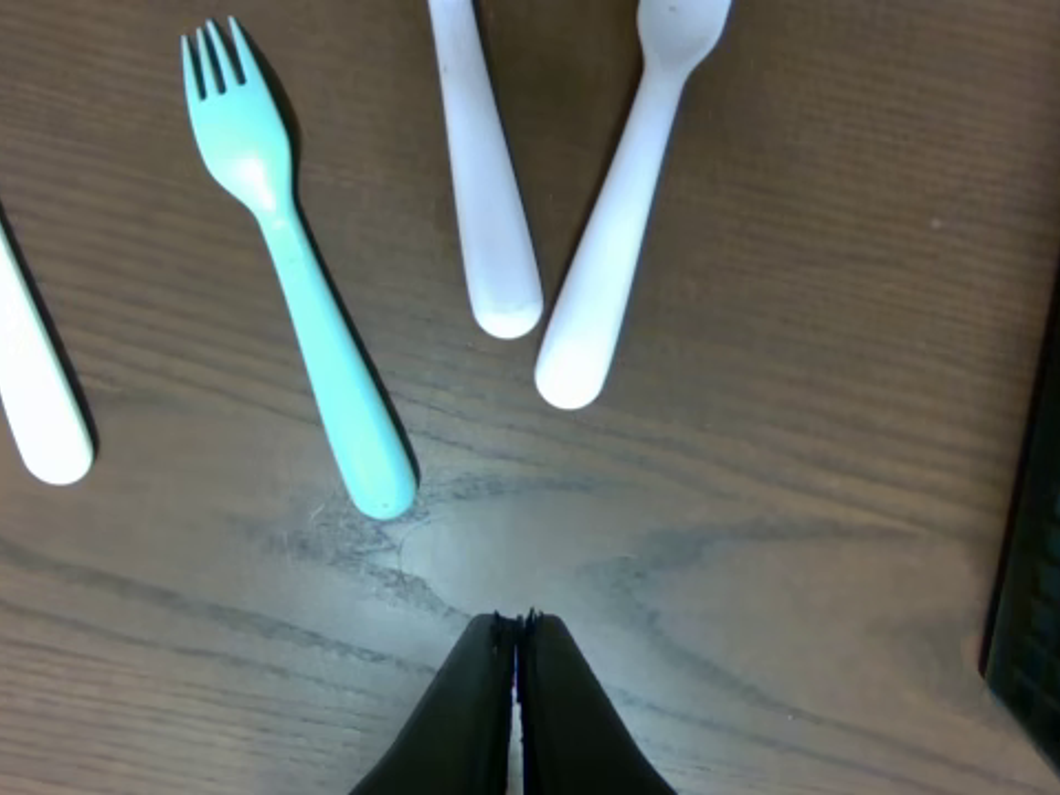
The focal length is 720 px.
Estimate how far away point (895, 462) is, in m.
0.236
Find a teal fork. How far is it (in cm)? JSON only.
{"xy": [239, 129], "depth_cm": 20.7}
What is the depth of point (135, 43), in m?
0.214
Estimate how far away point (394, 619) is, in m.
0.246
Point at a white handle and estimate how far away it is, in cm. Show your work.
Position in the image: (497, 255)
Edge pixels: (453, 173), (509, 162)
Size in pixels = sqrt((509 - 453)^2 + (173 - 162)^2) = 57 px
Real size ≈ 1.7 cm
Depth = focal length * real size / size in pixels = 720 * 1.7 / 57 = 21.5 cm
